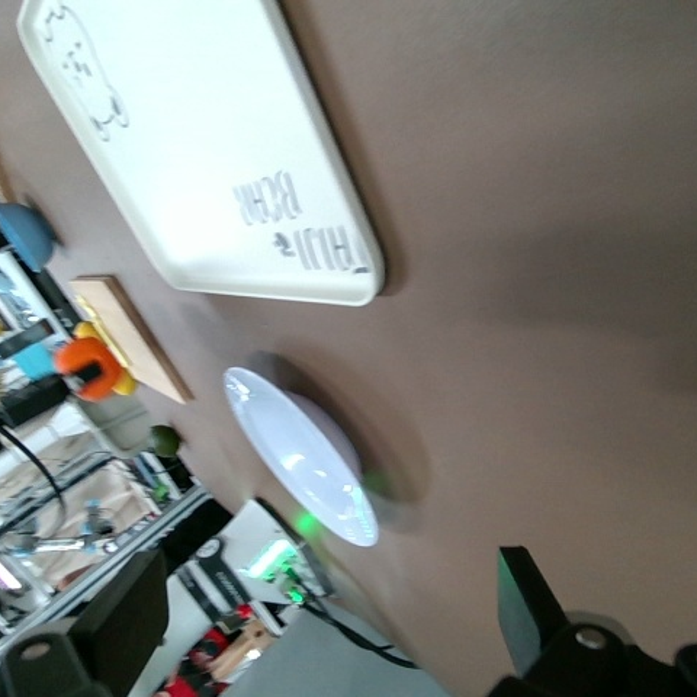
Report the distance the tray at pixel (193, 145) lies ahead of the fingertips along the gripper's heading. about 0.258 m
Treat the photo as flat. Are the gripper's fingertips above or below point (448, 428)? below
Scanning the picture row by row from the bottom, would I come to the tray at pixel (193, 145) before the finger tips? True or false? false
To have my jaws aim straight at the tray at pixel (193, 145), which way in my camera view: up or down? up
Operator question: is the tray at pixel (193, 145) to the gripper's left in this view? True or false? true
